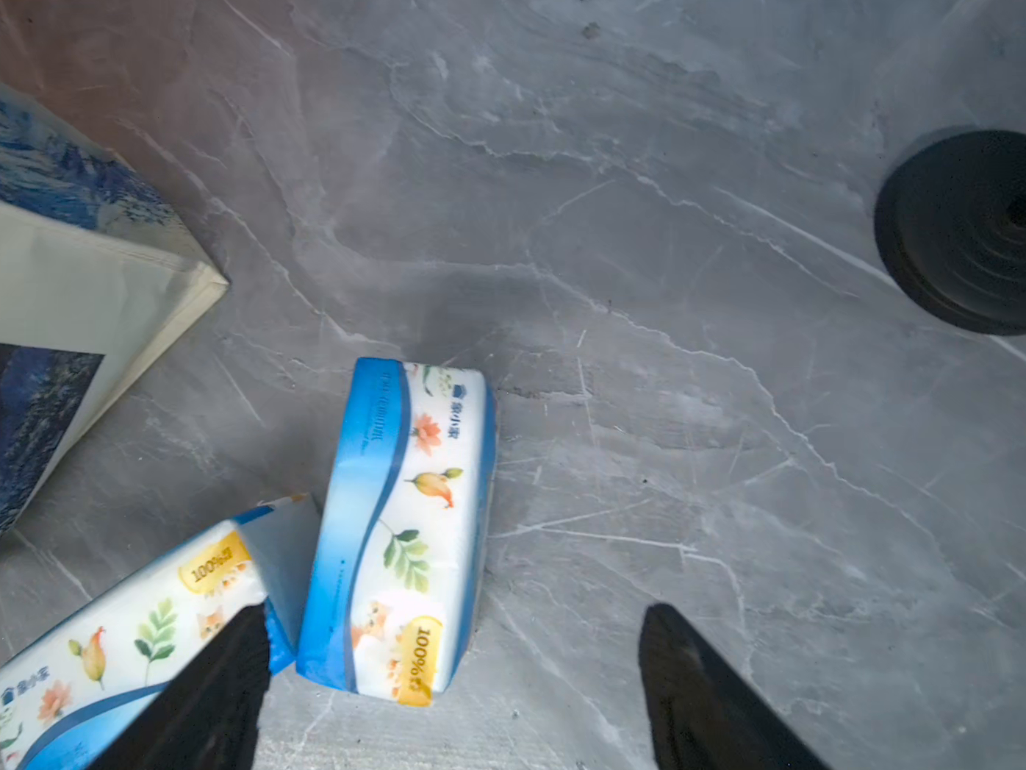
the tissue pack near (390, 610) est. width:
7 centimetres.
